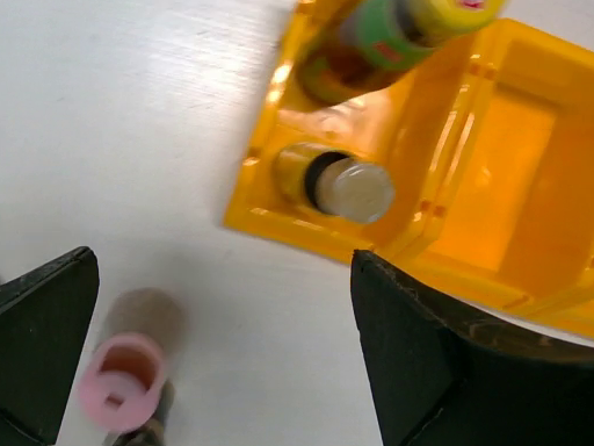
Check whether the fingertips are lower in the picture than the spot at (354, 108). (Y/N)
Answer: Y
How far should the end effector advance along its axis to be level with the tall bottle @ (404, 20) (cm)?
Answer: 8.8
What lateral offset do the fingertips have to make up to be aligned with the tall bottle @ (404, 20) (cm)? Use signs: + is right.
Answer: 7.0
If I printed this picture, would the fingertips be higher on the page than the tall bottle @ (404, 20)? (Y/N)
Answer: N
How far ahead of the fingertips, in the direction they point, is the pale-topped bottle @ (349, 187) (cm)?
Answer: 5.3
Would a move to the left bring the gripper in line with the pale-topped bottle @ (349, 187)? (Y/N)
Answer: N
